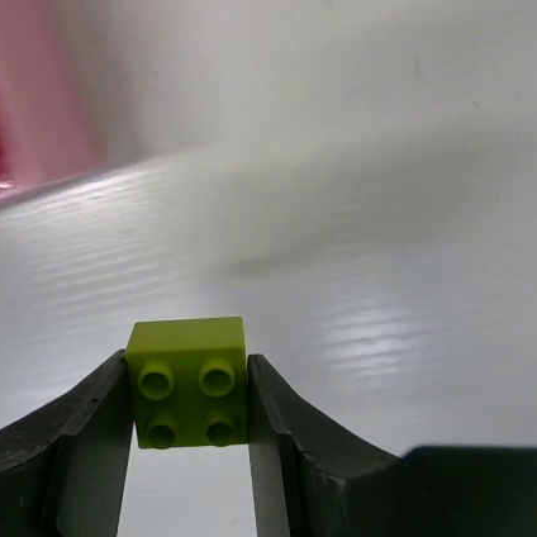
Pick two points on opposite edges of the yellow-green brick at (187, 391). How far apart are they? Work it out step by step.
Physical size ≈ 3.5 cm
Endpoints: (184, 321), (190, 446)
Size in the image = √((190 - 184)² + (446 - 321)²) = 125 px
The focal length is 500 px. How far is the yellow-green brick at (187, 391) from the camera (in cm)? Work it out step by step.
Distance = focal length · physical size / size in the image = 500 · 3.5 / 125 = 14.0 cm
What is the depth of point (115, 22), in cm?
16.8
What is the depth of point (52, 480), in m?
0.07
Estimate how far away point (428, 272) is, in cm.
19.0
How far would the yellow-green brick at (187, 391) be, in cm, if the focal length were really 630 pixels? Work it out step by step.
Distance = focal length · physical size / size in the image = 630 · 3.5 / 125 = 17.6 cm
